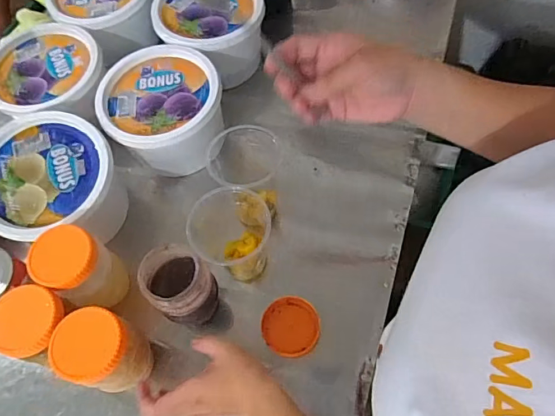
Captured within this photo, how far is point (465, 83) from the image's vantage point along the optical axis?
0.382m

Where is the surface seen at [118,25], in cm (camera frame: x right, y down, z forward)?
(-26.1, -30.0, 71.0)

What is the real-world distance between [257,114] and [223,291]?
1.045ft

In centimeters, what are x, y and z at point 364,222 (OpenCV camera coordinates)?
(12.6, 2.2, 62.6)

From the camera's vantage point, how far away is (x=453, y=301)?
0.263 meters

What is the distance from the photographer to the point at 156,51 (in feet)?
2.142

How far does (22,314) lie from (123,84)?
0.346 m

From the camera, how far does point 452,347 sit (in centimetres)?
24.6

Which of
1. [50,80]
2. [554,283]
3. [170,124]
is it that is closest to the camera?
[554,283]

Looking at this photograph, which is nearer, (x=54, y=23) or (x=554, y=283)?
(x=554, y=283)

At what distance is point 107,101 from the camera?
61.2cm

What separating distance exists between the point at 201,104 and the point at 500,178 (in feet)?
1.349

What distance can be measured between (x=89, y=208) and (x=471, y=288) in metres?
0.449

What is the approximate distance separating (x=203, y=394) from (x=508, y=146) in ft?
1.256

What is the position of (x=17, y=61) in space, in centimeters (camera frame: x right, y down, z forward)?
(-40.7, -22.8, 67.4)

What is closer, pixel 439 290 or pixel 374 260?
pixel 439 290

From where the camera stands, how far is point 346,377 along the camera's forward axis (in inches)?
22.28

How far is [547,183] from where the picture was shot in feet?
0.895

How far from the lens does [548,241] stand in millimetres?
247

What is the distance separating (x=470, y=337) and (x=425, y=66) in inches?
9.34

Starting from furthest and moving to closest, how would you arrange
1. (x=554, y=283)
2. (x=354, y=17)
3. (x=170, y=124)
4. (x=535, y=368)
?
(x=354, y=17), (x=170, y=124), (x=554, y=283), (x=535, y=368)

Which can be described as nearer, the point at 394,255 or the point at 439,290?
the point at 439,290

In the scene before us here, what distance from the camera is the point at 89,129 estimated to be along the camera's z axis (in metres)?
0.575
